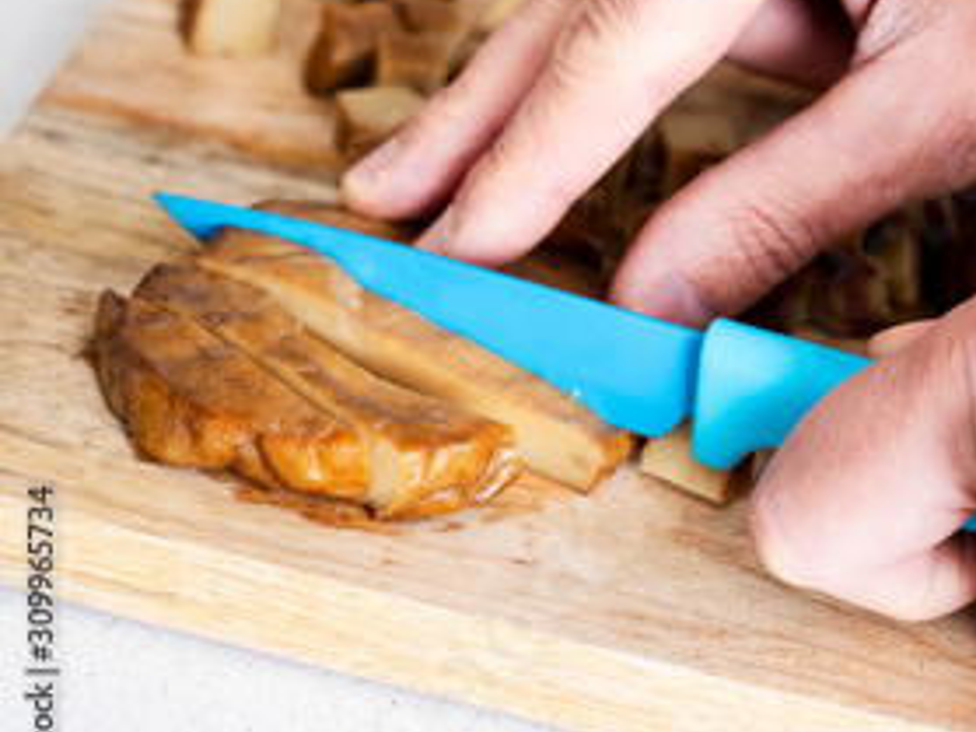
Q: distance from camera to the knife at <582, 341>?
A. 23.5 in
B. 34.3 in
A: A. 23.5 in
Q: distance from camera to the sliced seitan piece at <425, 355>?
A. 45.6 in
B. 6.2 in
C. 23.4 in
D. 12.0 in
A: C. 23.4 in
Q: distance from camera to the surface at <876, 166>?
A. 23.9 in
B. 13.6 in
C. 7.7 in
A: A. 23.9 in
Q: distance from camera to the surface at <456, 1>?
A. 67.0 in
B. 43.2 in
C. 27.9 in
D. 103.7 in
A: C. 27.9 in
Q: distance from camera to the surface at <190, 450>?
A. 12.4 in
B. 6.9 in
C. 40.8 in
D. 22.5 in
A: D. 22.5 in
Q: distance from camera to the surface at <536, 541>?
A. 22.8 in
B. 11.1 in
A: A. 22.8 in
